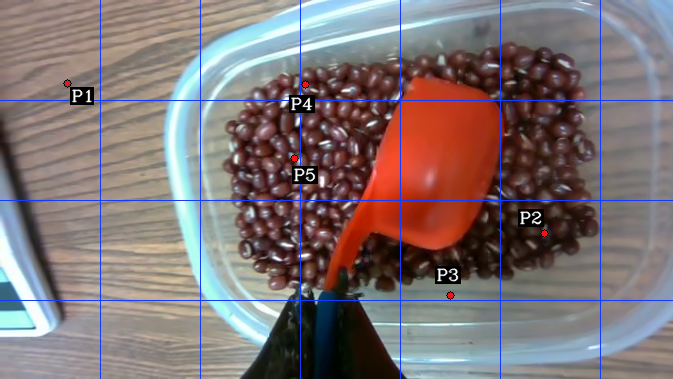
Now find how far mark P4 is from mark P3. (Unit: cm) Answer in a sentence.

The real-world distance between mark P3 and mark P4 is approximately 13.2 cm.

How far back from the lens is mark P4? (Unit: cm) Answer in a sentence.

The depth of mark P4 is 15.3 cm.

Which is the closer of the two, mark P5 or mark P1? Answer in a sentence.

Checking mark P5 against mark P1, the one with less depth is mark P5.

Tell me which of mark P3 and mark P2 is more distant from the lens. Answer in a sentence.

Comparing mark P3 with mark P2, the object at greater depth is mark P3.

